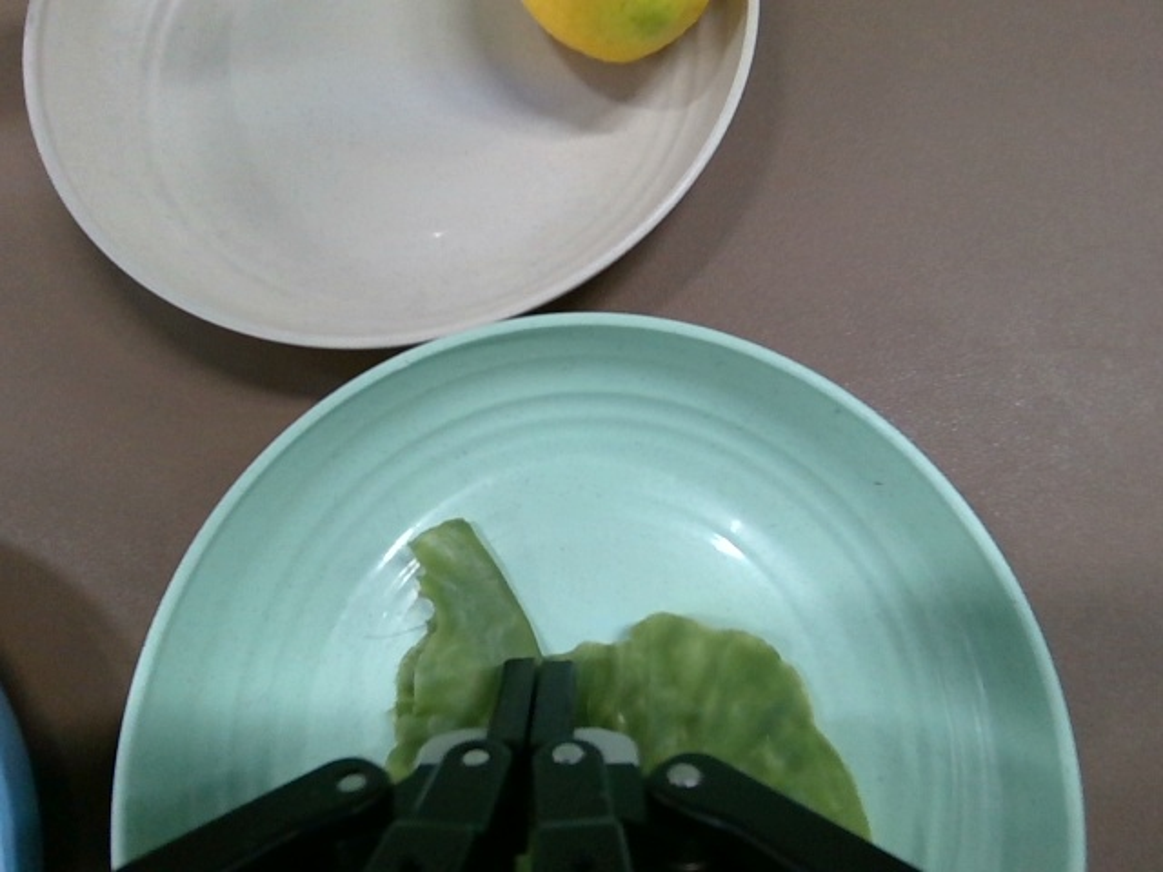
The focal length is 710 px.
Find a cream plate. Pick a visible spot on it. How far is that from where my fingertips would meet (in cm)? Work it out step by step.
Where the fingertips would meet: at (539, 694), depth ~ 16.4 cm
Cream plate: at (349, 173), depth ~ 19.9 cm
Ahead = object depth - fingertip depth = 19.9 - 16.4 = 3.5 cm
Right of the fingertips ~ -5.6 cm
Down from the fingertips ~ -13.5 cm
Distance = sqrt(ahead**2 + right**2 + down**2) = sqrt(3.5**2 + (-5.6)**2 + (-13.5)**2) = 15.0 cm
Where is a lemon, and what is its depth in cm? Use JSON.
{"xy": [620, 31], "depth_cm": 17.0}
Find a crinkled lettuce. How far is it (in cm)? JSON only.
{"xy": [684, 685], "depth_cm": 15.6}
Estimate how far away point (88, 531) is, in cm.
18.5
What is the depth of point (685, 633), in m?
0.161
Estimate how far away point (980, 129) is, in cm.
19.7
